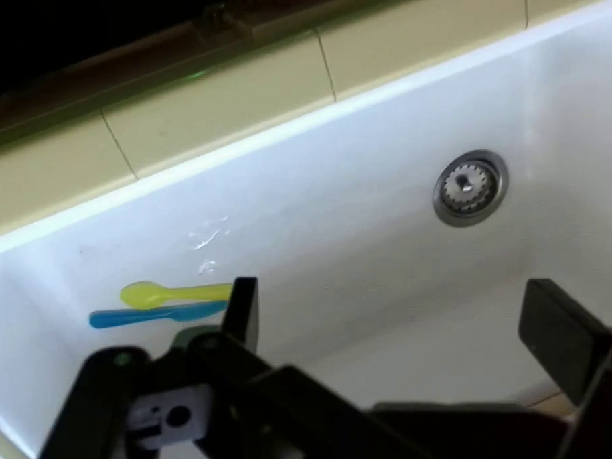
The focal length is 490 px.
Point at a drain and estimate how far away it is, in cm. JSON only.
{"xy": [471, 185], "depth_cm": 64.9}
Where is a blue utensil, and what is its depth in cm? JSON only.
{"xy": [105, 319], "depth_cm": 59.7}
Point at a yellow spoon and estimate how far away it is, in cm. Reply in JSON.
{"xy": [144, 295], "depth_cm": 60.0}
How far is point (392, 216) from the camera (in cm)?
63.8
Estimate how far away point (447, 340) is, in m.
0.743
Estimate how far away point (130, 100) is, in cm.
32.4
